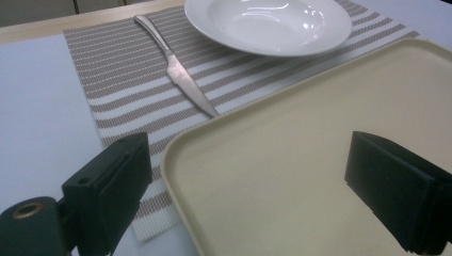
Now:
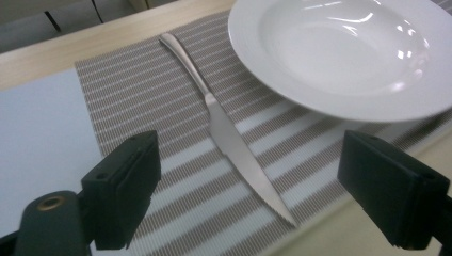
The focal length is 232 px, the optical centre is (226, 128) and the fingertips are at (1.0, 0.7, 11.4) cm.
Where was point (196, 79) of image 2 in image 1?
[160, 42]
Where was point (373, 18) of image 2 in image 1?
[288, 7]
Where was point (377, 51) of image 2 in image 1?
[292, 27]
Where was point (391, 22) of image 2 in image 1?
[300, 9]
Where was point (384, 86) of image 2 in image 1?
[293, 44]
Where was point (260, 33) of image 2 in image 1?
[209, 12]
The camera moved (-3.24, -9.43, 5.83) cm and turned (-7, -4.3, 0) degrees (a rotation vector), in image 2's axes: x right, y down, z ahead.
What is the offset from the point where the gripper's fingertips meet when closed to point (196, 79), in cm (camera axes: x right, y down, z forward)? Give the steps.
Match in image 1: (160, 42)
Lens distortion: small
Without the rotation = (160, 42) rotated by (7, 4.3, 0) degrees = (175, 10)
Disparity in y = 10 - 79 = -69 px
Pixels from centre = 10 - 128 = -118 px
Depth = (focal length · move down - pixels from centre · move ahead) / disparity = (232 · (-9.43) - (-118) · 5.83) / (-69) = (-2187.76 - (-687.94)) / (-69) = -1499.82 / (-69) = 21.7 cm
Right of the camera = (x - centre x) · depth / focal length = (196 - 226) · 21.7 / 232 = -2.8 cm
Down from the camera = (y - centre y) · depth / focal length = (79 - 128) · 21.7 / 232 = -4.6 cm
Offset = (right, down, depth) - fingertips = (-2.8, -4.6, 21.7) - (1.0, 0.7, 11.4) = (-3.8, -5.3, 10.3) cm
Between the fingers? no
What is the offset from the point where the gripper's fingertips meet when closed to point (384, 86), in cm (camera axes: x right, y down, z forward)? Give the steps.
Match in image 1: (293, 44)
Lens distortion: small
Without the rotation = (293, 44) rotated by (7, 4.3, 0) degrees = (317, 8)
Disparity in y = 8 - 86 = -78 px
Pixels from centre = 8 - 128 = -120 px
Depth = (focal length · move down - pixels from centre · move ahead) / disparity = (232 · (-9.43) - (-120) · 5.83) / (-78) = (-2187.76 - (-699.6)) / (-78) = -1488.16 / (-78) = 19.1 cm
Right of the camera = (x - centre x) · depth / focal length = (384 - 226) · 19.1 / 232 = 13.0 cm
Down from the camera = (y - centre y) · depth / focal length = (86 - 128) · 19.1 / 232 = -3.5 cm
Offset = (right, down, depth) - fingertips = (13.0, -3.5, 19.1) - (1.0, 0.7, 11.4) = (12.0, -4.2, 7.7) cm
Between the fingers? no
